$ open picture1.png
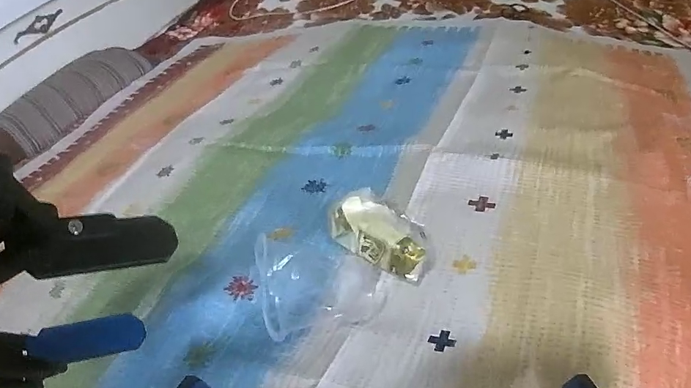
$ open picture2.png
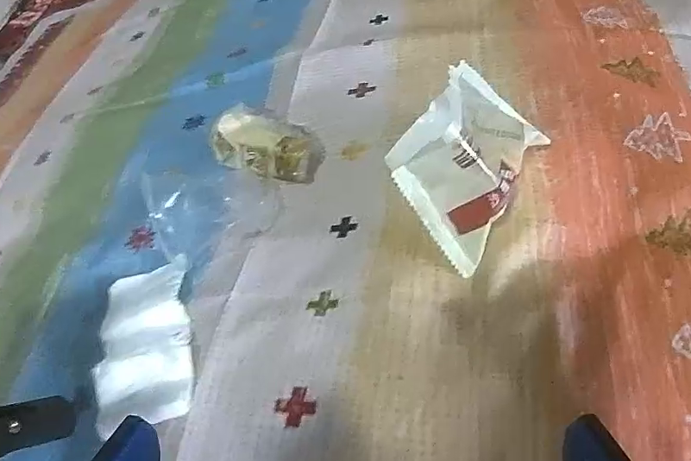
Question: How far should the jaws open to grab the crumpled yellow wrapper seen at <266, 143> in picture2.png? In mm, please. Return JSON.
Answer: {"estimate_mm": 42}

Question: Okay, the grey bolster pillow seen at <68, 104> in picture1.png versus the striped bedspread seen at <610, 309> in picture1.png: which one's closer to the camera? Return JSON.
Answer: {"estimate": "striped bedspread"}

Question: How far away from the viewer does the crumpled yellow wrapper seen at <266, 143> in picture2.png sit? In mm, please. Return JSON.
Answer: {"estimate_mm": 325}

